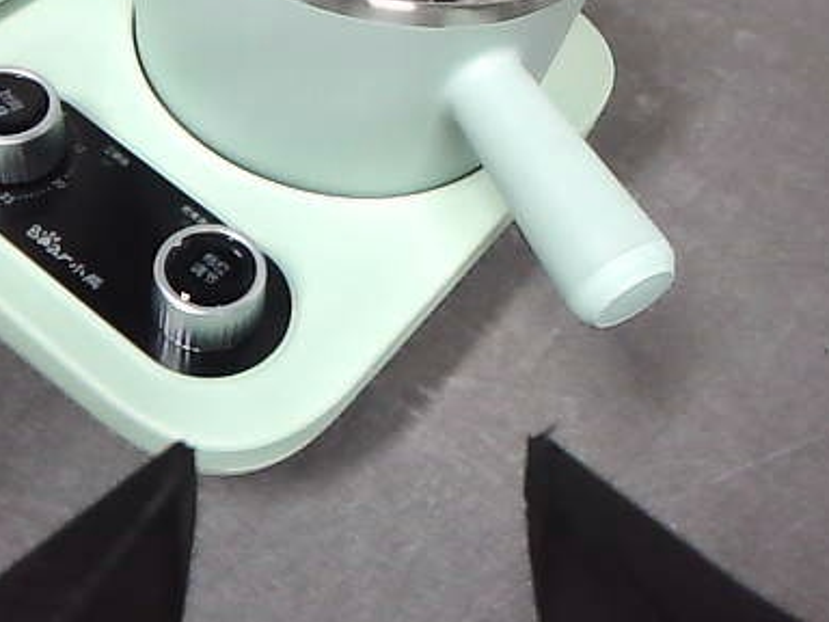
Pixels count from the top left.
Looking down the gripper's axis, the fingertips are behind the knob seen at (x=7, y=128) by 18 cm.
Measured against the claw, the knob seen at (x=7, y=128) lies left.
